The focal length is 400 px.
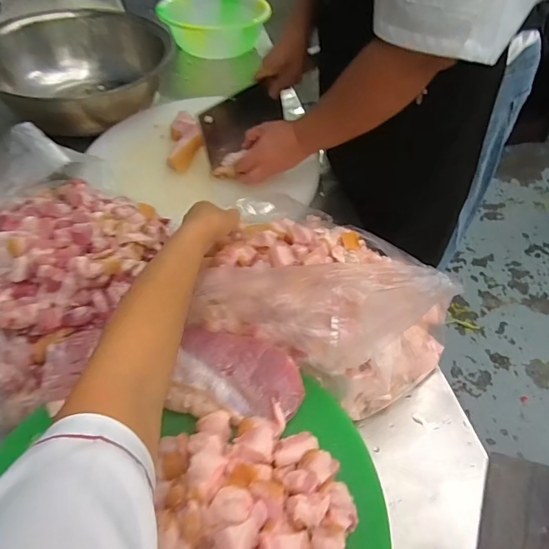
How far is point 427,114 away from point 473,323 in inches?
33.30

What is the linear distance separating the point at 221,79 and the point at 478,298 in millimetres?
1055

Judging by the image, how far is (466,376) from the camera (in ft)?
3.793

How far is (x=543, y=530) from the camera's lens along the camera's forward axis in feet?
0.804

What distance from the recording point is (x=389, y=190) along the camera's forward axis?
2.509ft

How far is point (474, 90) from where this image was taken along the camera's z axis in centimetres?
58.3

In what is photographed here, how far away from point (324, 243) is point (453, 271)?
1.104 meters

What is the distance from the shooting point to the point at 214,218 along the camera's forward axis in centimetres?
47.0

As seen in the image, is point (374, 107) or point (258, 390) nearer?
point (258, 390)

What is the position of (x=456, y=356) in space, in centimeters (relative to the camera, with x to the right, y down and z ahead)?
(55.8, 25.1, 119.6)

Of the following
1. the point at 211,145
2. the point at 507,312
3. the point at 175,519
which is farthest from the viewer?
the point at 507,312

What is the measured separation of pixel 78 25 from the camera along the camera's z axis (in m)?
0.954

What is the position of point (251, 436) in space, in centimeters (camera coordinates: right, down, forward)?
(-2.1, 15.2, 37.3)

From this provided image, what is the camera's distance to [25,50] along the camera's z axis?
0.963m

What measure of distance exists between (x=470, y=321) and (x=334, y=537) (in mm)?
1144

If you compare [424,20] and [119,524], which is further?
[424,20]

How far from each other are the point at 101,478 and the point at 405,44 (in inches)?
19.83

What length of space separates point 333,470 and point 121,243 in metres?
0.372

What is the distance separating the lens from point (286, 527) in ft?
1.069

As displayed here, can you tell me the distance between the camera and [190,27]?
1.094m

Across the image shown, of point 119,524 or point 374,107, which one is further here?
point 374,107

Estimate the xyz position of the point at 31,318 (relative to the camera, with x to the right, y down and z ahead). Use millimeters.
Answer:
(-267, 49, 460)

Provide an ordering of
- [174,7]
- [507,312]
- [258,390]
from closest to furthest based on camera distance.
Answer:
1. [258,390]
2. [174,7]
3. [507,312]
